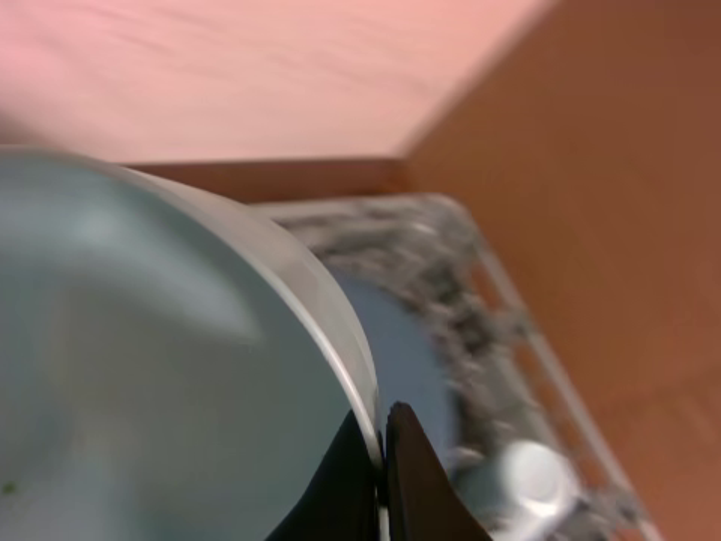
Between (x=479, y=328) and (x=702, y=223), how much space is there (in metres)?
0.233

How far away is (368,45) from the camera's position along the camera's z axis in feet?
1.453

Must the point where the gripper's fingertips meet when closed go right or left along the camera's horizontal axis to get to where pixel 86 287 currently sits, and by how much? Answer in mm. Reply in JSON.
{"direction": "left", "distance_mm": 71}

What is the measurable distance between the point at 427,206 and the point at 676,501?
41.5 cm

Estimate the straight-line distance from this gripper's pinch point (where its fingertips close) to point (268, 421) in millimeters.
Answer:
43

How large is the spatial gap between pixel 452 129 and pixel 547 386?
13.02 inches

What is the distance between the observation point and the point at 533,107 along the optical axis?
0.540 metres

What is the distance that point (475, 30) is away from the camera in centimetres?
50.0

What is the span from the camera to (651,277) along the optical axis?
0.492 meters

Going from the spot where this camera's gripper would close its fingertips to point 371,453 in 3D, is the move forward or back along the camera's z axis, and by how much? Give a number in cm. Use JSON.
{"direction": "back", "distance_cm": 1.7}

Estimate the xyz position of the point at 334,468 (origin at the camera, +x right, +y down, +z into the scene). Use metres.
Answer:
(-0.004, 0.030, 0.074)

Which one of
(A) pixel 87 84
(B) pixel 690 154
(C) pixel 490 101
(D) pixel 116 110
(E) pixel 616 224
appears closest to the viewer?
(A) pixel 87 84

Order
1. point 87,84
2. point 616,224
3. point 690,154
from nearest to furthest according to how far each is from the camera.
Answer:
point 87,84 → point 690,154 → point 616,224

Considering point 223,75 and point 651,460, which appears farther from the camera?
point 651,460

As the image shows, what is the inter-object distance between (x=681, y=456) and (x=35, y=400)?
1.929ft

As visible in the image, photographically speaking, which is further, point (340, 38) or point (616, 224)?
point (616, 224)

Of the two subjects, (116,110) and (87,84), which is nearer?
(87,84)

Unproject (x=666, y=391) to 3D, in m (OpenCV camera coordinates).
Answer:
(0.321, 0.127, 0.502)

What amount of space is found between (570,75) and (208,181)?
0.390 m

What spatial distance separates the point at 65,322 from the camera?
126mm

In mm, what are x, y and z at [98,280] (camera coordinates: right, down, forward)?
(-66, 2, 124)

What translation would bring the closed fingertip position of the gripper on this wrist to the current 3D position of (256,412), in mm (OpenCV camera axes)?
(-29, 3, 35)

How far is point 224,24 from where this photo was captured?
34.1 cm

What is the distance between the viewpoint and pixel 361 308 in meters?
0.338

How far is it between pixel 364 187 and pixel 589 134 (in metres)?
0.265

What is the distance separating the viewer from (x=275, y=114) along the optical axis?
1.523 feet

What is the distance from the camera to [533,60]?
530mm
